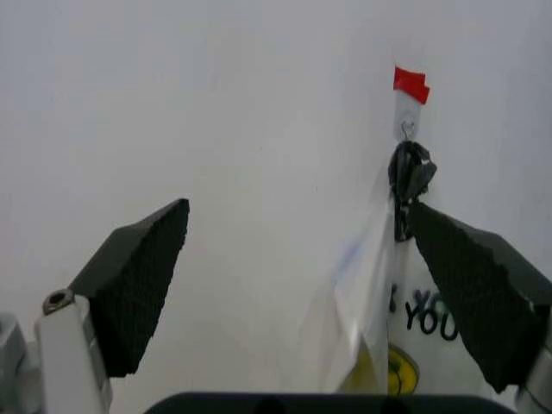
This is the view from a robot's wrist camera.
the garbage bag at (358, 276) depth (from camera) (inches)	15.0
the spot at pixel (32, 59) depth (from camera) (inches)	13.3
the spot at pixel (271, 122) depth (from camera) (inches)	15.5
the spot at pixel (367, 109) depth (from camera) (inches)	16.4
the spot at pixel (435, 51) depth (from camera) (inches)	16.8
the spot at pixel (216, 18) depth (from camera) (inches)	14.6
